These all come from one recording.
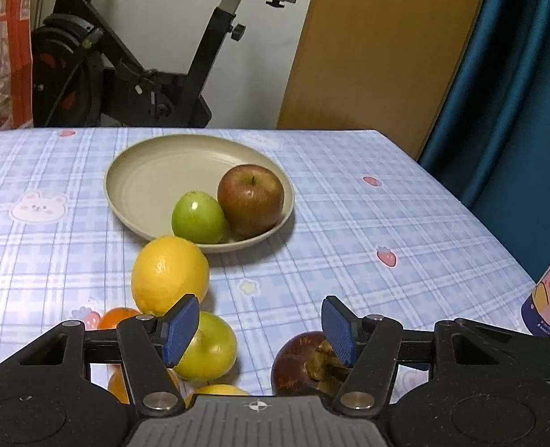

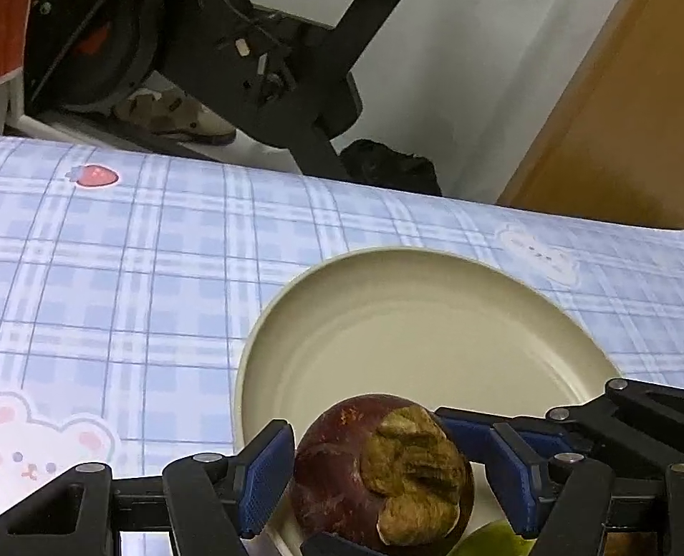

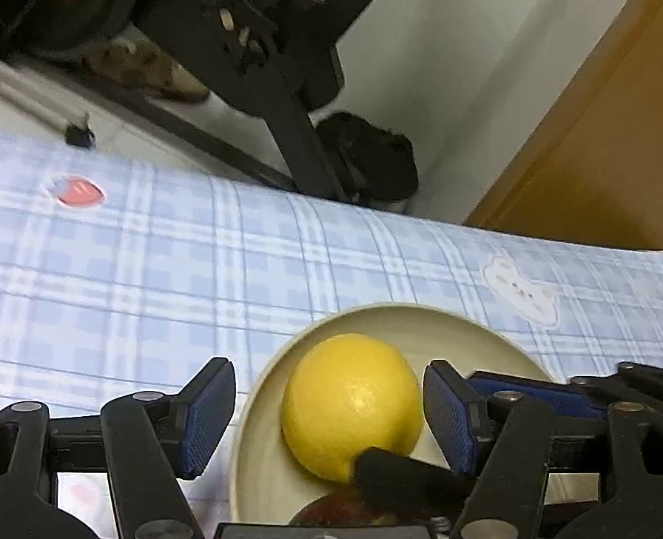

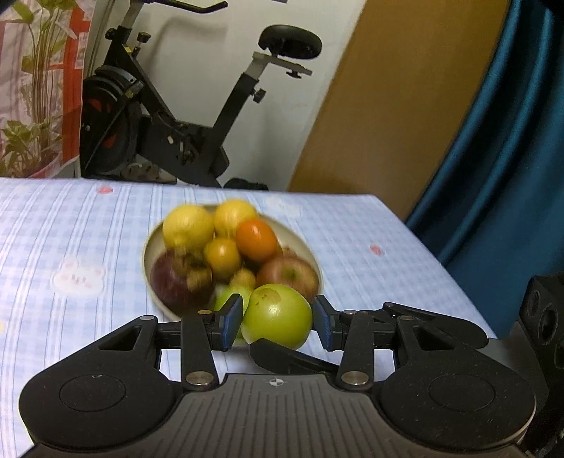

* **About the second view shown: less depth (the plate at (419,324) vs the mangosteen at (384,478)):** mangosteen
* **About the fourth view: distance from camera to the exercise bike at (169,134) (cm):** 69.4
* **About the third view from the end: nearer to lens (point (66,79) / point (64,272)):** point (64,272)
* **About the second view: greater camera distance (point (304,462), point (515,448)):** point (304,462)
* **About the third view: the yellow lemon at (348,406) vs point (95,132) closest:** yellow lemon at (348,406)
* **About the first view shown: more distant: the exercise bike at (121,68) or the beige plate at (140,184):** exercise bike
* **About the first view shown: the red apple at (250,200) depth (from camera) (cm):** 27.7
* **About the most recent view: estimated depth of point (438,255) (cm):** 56.7
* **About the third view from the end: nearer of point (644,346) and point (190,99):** point (644,346)
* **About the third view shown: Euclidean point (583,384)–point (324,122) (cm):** 101.7
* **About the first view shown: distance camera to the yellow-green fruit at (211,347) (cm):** 18.1
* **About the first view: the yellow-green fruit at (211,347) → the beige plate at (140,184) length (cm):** 20.7
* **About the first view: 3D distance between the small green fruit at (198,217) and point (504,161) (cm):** 52.9
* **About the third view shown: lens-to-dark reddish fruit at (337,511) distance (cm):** 16.4
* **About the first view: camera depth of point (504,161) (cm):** 48.4
